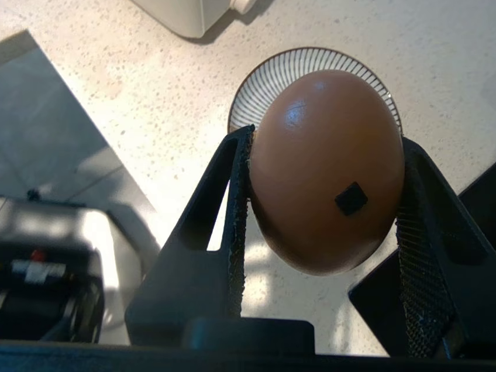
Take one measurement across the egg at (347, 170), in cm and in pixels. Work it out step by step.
True size ≈ 4.4 cm
Edges: (250, 177), (404, 167)
Size in pixels = √((404 - 250)² + (177 - 167)²) = 154 px
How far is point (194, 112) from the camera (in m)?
0.369
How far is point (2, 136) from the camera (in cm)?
32.7
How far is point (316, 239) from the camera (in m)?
0.102
